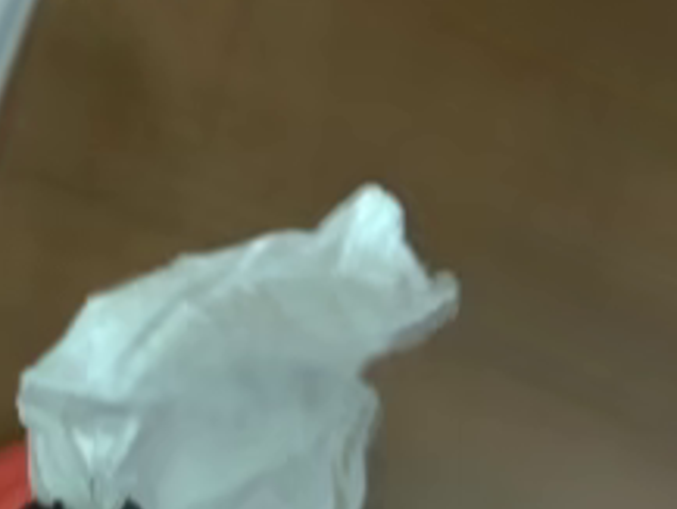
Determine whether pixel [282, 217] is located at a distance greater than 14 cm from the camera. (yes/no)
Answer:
yes
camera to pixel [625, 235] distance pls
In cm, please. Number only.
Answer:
37.5
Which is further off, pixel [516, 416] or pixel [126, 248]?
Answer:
pixel [516, 416]
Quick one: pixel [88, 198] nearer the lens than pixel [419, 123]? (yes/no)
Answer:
yes
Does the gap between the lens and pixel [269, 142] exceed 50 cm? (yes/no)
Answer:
no
